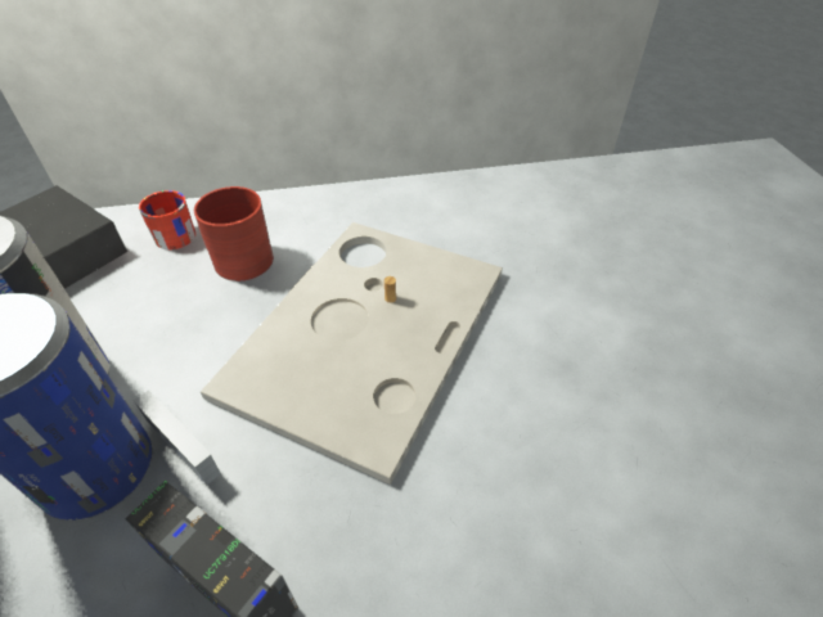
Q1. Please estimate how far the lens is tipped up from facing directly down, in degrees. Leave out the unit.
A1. 44

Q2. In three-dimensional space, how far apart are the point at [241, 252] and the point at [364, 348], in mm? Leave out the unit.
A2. 130

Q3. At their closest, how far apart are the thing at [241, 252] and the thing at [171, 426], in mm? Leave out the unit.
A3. 126

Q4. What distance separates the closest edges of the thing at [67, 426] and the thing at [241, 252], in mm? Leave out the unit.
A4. 139

